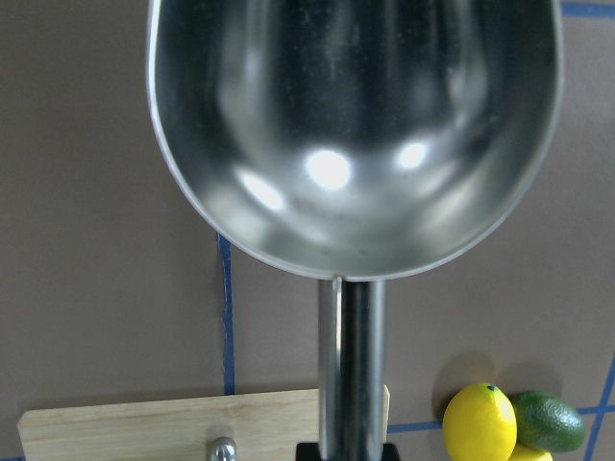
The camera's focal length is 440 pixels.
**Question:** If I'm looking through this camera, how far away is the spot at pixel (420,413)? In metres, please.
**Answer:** 0.452 metres

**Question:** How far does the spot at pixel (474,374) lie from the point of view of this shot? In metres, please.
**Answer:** 0.445 metres

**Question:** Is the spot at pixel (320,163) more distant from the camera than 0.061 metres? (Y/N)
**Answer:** Y

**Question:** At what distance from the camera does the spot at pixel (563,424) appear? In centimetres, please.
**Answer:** 41.8 centimetres

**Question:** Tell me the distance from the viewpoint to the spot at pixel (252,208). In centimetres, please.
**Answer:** 12.5 centimetres

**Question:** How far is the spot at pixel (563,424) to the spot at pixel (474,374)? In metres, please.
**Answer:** 0.089 metres

